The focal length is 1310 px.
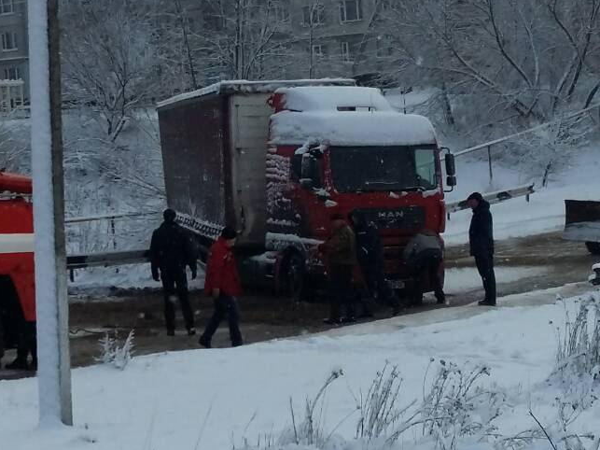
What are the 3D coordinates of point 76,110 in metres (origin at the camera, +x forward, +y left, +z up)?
(45.25, 7.77, 3.97)

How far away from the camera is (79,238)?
30476 mm

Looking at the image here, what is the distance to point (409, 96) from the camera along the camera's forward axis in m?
55.9

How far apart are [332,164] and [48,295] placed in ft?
36.8

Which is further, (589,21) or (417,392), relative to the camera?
(589,21)

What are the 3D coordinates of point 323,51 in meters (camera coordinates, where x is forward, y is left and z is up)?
(64.28, -1.12, 8.43)

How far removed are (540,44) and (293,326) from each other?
3046 cm

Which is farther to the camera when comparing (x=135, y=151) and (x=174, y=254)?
(x=135, y=151)

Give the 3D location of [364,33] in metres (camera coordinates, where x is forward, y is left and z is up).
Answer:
(70.44, -3.41, 10.21)

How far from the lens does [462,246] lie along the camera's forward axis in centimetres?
3100

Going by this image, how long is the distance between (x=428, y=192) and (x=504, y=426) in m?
12.0

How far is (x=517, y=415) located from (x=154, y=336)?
9.58m

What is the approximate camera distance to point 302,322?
63.2 feet

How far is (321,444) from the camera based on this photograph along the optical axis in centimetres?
835

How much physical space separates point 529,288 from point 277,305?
4.28 meters

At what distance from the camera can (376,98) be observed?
2184 cm

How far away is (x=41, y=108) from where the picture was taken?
932cm

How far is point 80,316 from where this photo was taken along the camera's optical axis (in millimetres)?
21615

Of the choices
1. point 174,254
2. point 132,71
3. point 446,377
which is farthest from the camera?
point 132,71

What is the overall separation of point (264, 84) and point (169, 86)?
78.2 feet

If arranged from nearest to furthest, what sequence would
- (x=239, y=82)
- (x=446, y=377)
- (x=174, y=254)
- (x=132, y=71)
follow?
(x=446, y=377) < (x=174, y=254) < (x=239, y=82) < (x=132, y=71)

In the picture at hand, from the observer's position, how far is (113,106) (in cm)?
4323

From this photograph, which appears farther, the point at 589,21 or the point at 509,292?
the point at 589,21
